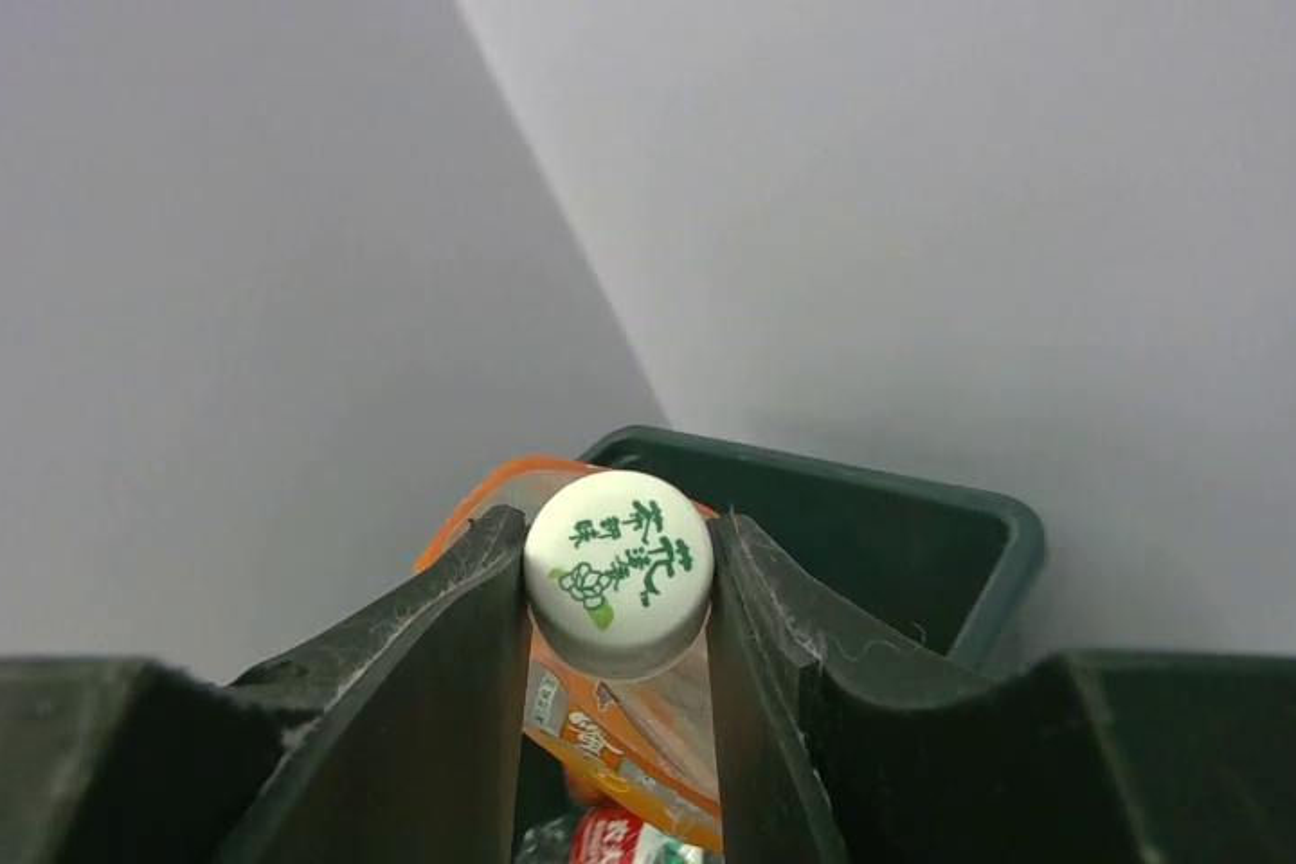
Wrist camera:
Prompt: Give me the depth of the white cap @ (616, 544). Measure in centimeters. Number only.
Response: 12

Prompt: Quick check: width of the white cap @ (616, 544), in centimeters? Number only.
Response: 3

